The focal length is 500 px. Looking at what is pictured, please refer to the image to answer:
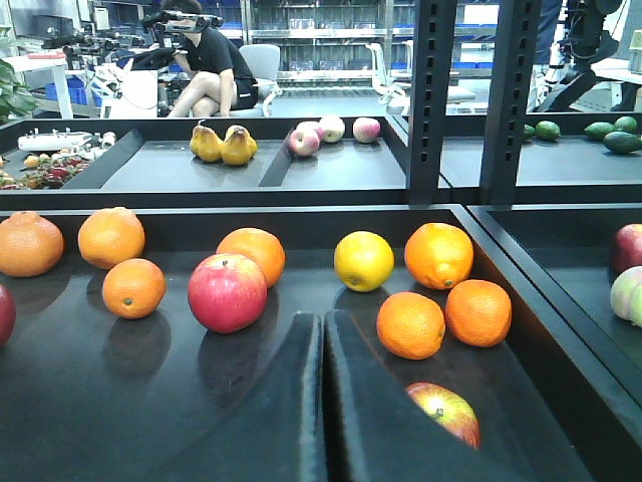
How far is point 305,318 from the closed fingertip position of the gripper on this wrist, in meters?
0.010

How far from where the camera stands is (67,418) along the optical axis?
0.491 m

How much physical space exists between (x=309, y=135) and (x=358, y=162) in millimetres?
151

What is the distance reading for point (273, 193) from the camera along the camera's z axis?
0.911m

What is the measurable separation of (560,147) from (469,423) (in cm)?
125.6

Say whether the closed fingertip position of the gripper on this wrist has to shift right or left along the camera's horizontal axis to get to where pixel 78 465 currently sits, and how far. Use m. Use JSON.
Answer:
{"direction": "left", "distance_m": 0.205}

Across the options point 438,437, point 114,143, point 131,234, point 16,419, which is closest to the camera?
point 438,437

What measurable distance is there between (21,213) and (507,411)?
716 millimetres

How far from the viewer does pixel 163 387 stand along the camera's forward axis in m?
0.530

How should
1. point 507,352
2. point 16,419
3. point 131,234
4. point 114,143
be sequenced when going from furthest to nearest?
point 114,143, point 131,234, point 507,352, point 16,419

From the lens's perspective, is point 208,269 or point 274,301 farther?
point 274,301

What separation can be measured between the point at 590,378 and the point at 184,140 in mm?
1374

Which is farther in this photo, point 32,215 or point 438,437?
point 32,215

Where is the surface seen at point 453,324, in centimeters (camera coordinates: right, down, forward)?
(15.8, 11.2, 57.4)

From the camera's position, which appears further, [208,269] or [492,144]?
[492,144]

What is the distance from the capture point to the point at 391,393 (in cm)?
8.3

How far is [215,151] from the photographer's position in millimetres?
1311

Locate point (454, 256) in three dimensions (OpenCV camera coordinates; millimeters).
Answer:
(184, 39, 664)

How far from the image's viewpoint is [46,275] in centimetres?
77.0

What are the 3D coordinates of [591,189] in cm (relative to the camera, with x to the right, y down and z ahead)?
(49.2, -6.9, 89.8)

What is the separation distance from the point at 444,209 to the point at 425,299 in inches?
11.70

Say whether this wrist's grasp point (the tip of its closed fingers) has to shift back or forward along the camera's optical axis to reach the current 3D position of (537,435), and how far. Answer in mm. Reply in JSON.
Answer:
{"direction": "forward", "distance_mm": 342}

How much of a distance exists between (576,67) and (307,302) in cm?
230.8

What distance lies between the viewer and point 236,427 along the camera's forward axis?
7.2 cm

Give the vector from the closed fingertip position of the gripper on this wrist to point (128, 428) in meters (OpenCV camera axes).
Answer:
(-0.177, 0.160, 0.357)

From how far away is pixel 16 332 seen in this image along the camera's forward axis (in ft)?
2.060

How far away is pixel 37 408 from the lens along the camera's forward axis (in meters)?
0.504
